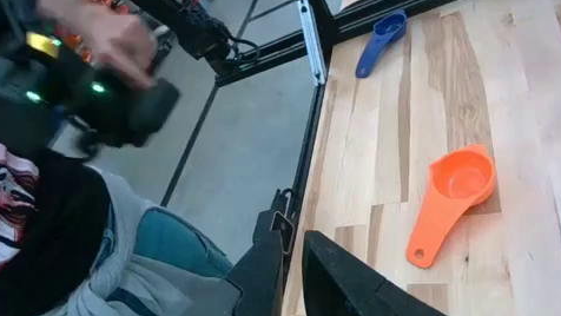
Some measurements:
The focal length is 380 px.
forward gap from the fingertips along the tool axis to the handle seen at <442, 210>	25.4 centimeters.
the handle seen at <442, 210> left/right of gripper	Right.
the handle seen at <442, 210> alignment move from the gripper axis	17.5 centimeters right, 10.5 centimeters down.
